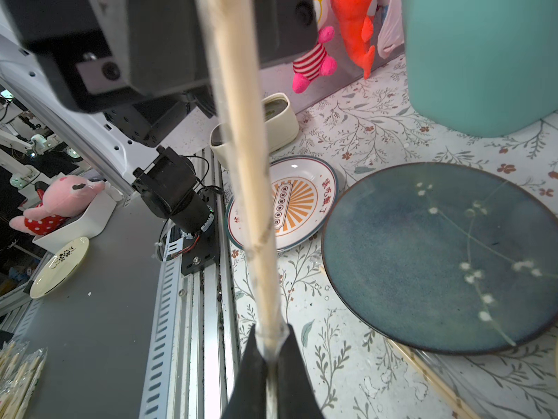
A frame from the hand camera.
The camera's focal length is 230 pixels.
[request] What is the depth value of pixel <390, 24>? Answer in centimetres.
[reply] 34 centimetres
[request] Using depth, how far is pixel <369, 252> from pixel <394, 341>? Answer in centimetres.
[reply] 9 centimetres
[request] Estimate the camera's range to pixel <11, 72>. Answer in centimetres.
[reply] 24 centimetres
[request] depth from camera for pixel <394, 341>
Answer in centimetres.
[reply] 21 centimetres
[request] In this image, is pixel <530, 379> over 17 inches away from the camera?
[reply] No
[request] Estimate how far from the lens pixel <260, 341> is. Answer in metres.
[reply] 0.08 metres
